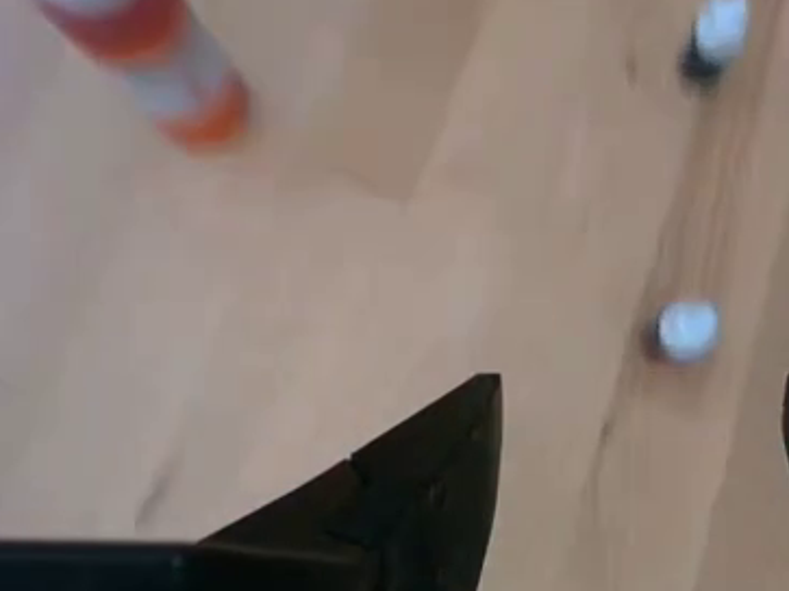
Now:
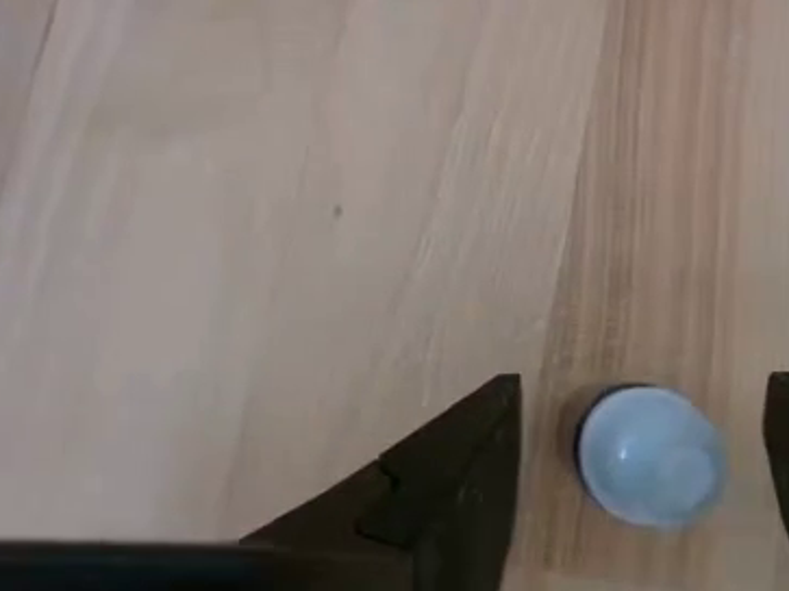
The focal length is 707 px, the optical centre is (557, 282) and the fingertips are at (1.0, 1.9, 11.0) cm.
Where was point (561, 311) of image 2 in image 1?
[655, 266]
